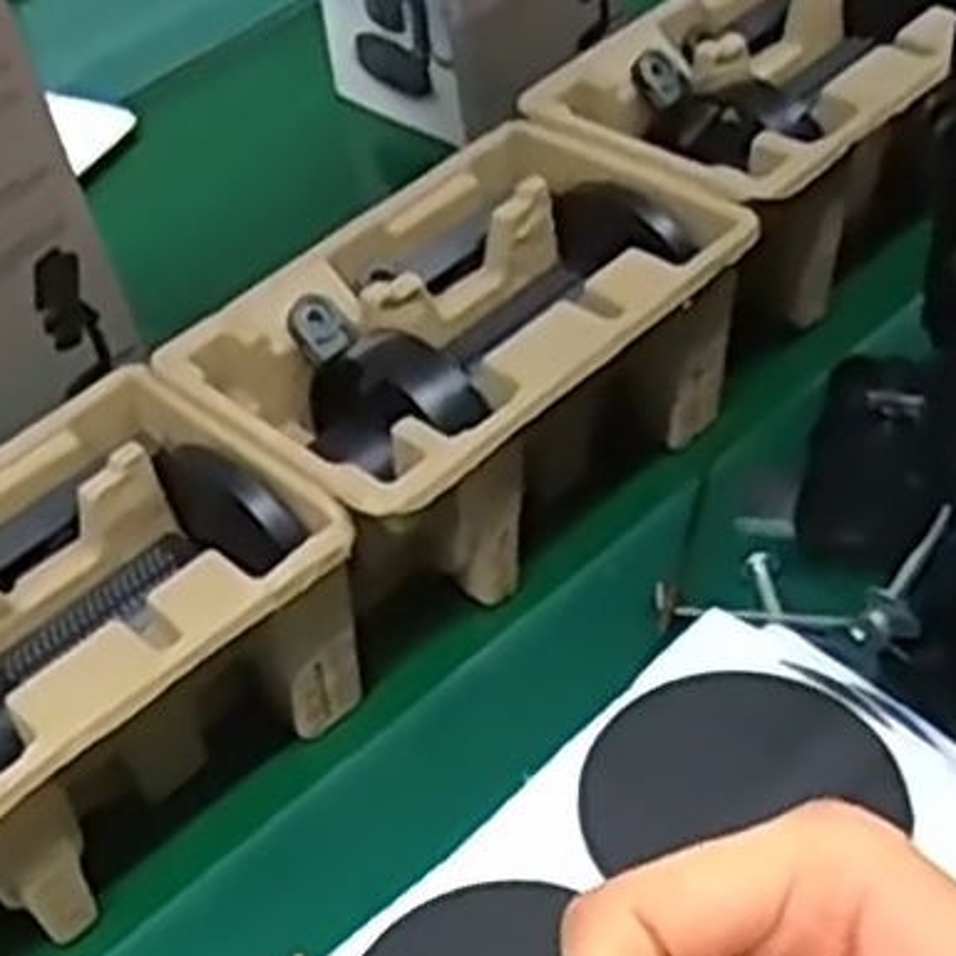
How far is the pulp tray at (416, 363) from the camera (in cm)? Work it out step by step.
Edges: (353, 567), (760, 223)
Real size ≈ 22.8 cm
Apparent size = √((760 − 353)² + (567 − 223)²) = 533 px
Focal length ≈ 1530 px
Distance = focal length × real size / apparent size = 1530 × 22.8 / 533 = 65.4 cm
